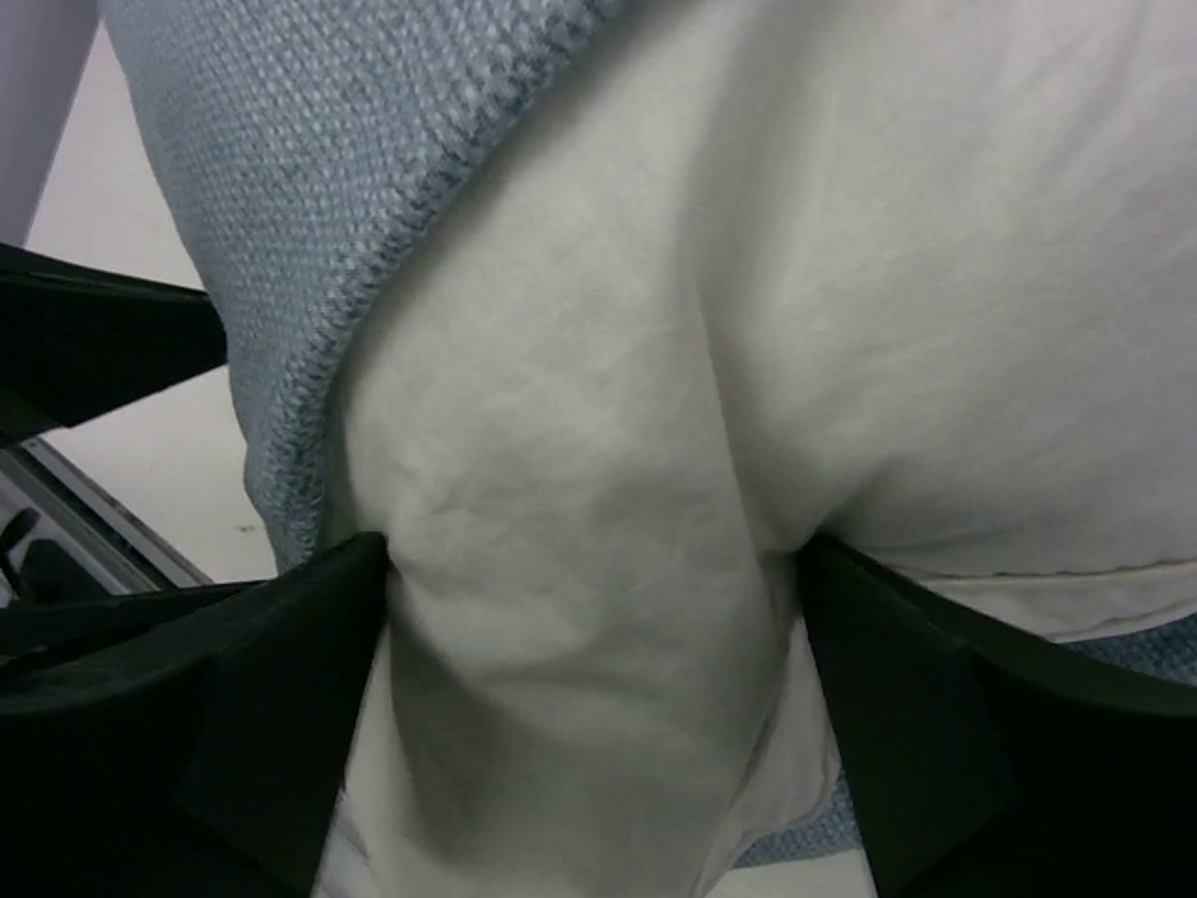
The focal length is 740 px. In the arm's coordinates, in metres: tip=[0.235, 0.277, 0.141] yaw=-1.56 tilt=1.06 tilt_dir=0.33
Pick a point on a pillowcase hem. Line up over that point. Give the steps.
Pillowcase hem: at (1057, 603)
Spot straight below the gripper: (580, 539)
Offset right in the image ≈ 0.083 m
Offset up in the image ≈ -0.010 m
Image right, in the arm's axes = (cos(yaw), sin(yaw)) = (cos(-1.56), sin(-1.56)) = (0.011, -1.000)
Image up, in the arm's axes = (-sin(yaw), cos(yaw)) = (1.000, 0.011)
Move = offset right × image right + offset up × image up = 0.083 × (0.011, -1.000) + (-0.010) × (1.000, 0.011) = (-0.009, -0.083) m
Goal = tip + move = (0.235, 0.277) + (-0.009, -0.083) = (0.226, 0.194) m
Distance to move = √((-0.009)² + (-0.083)²) = 0.083 m
Lined up to begin with (within 0.02 m)? 0.083 ≥ 0.02, so no
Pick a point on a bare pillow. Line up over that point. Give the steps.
Bare pillow: at (749, 281)
Spot straight below the gripper: (580, 539)
Offset right in the image ≈ 0.041 m
Offset up in the image ≈ 0.042 m
Image right, in the arm's axes = (cos(yaw), sin(yaw)) = (cos(-1.56), sin(-1.56)) = (0.011, -1.000)
Image up, in the arm's axes = (-sin(yaw), cos(yaw)) = (1.000, 0.011)
Move = offset right × image right + offset up × image up = 0.041 × (0.011, -1.000) + 0.042 × (1.000, 0.011) = (0.042, -0.041) m
Goal = tip + move = (0.235, 0.277) + (0.042, -0.041) = (0.277, 0.236) m
Distance to move = √(0.042² + (-0.041)²) = 0.059 m
Lined up to begin with (within 0.02 m)? 0.059 ≥ 0.02, so no
